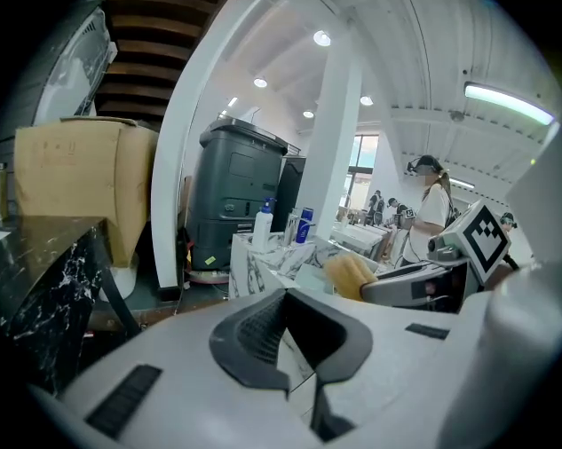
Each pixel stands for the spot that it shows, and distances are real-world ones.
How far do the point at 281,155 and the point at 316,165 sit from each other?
0.834 ft

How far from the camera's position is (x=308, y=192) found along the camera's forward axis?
2.937ft

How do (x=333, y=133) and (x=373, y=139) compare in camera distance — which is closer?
(x=333, y=133)

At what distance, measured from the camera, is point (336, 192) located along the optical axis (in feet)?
2.79

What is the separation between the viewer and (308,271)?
0.64 m

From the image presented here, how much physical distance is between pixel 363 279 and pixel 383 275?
1.97 inches

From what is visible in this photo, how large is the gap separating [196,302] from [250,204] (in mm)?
679

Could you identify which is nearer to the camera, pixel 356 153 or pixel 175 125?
pixel 175 125

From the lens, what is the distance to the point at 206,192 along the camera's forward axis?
68.0cm

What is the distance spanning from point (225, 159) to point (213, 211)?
0.30 meters

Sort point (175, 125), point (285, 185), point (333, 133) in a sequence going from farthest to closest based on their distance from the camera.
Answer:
point (285, 185) > point (333, 133) > point (175, 125)

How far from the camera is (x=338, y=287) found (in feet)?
0.55

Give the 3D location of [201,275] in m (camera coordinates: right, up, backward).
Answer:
(-0.506, -0.325, -0.754)

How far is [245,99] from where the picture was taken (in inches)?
91.54

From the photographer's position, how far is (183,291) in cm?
67.8

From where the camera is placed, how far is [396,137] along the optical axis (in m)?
2.08

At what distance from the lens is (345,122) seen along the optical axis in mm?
703

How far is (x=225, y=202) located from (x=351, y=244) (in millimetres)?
906

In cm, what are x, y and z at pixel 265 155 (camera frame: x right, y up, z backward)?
(-9.7, 43.9, -79.8)

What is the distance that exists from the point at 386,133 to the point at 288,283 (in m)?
3.43

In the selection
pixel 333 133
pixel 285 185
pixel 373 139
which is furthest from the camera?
pixel 373 139

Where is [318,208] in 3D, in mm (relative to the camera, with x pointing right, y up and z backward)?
(238, 99, -836)

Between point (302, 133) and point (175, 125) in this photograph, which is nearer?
point (175, 125)
